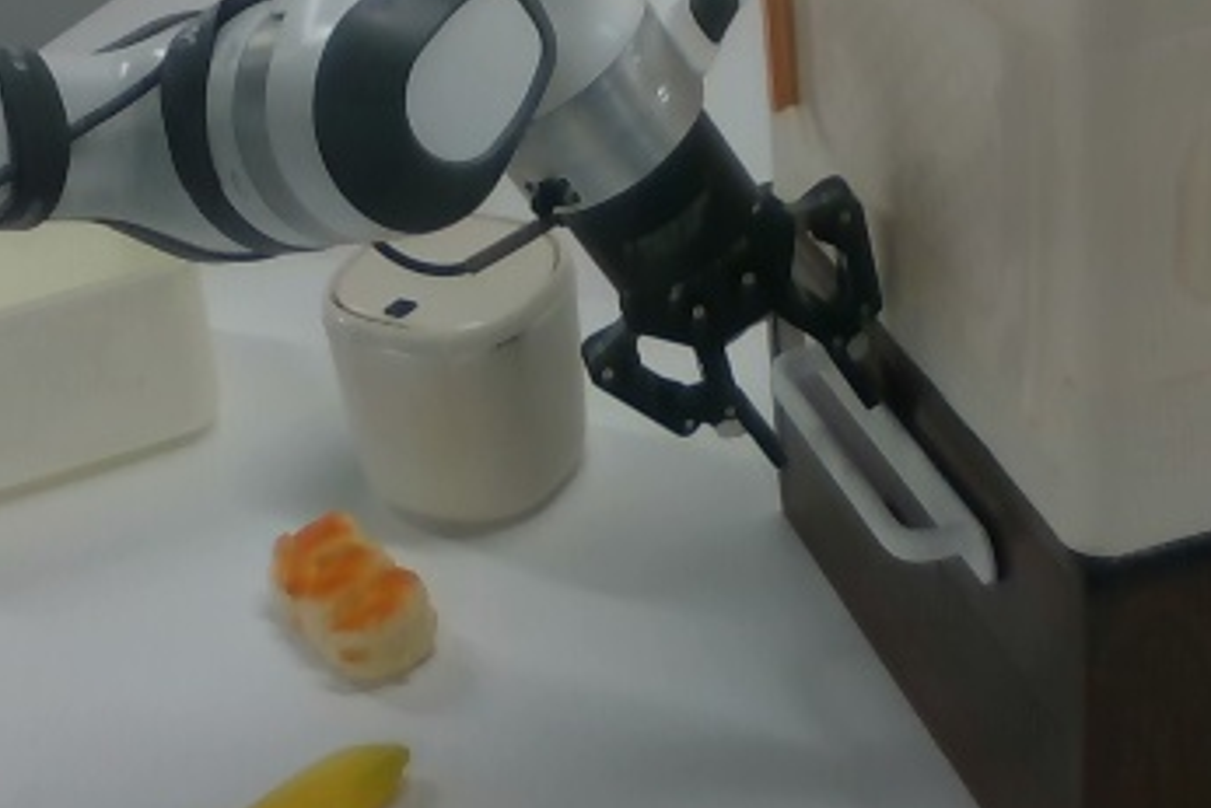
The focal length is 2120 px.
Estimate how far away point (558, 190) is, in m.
0.840
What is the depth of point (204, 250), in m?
0.835
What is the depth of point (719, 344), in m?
0.911
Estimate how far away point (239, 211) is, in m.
0.782
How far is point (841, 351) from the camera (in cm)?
93.2
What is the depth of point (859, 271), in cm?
90.9
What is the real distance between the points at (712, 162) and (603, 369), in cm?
10.8
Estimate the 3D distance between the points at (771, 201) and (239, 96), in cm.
25.8
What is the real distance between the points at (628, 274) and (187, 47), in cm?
20.5
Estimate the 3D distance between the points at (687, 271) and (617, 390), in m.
0.077
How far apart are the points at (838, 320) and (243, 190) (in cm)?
28.7
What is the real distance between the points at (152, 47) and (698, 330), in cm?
25.9
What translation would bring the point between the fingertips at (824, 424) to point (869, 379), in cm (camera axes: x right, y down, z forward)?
1.8, -2.0, -1.7
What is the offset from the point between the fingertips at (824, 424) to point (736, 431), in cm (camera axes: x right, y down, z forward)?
-4.1, 0.3, -1.4
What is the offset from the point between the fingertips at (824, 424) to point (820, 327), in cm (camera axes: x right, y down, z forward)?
-0.8, -4.3, -4.3
